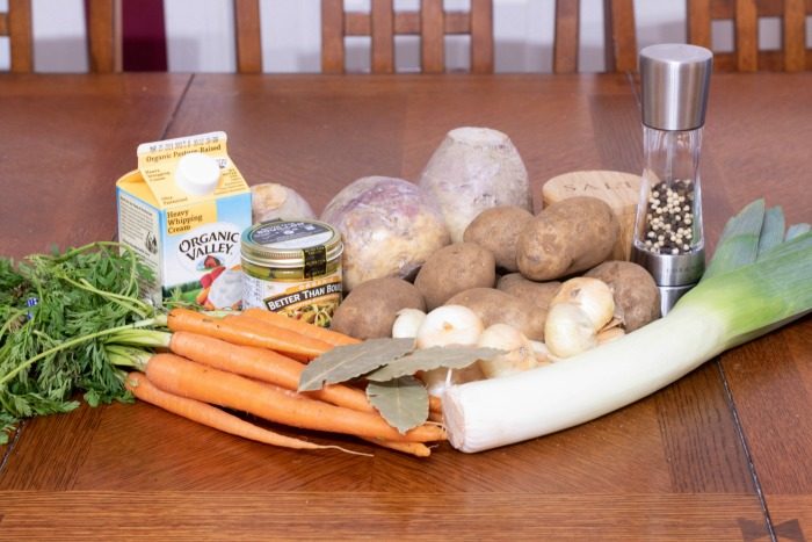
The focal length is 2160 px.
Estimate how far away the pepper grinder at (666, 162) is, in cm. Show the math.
Edge pixels: (675, 43), (663, 315)
True size ≈ 19.1 cm
Size in pixels = √((675 - 663)² + (315 - 43)²) = 272 px
Depth = focal length · true size / size in pixels = 2160 · 19.1 / 272 = 151.7 cm
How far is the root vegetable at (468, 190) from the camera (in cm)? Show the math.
Edge pixels: (499, 131), (453, 240)
True size ≈ 8.6 cm
Size in pixels = √((499 - 453)² + (240 - 131)²) = 118 px
Depth = focal length · true size / size in pixels = 2160 · 8.6 / 118 = 157.4 cm
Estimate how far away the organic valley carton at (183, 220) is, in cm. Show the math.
Edge pixels: (210, 132), (210, 309)
True size ≈ 12.0 cm
Size in pixels = 309 - 132 = 177 px
Depth = focal length · true size / size in pixels = 2160 · 12.0 / 177 = 146.4 cm
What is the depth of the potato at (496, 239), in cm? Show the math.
Edge pixels: (517, 206), (499, 267)
True size ≈ 4.4 cm
Size in pixels = √((517 - 499)² + (267 - 206)²) = 64 px
Depth = focal length · true size / size in pixels = 2160 · 4.4 / 64 = 148.5 cm
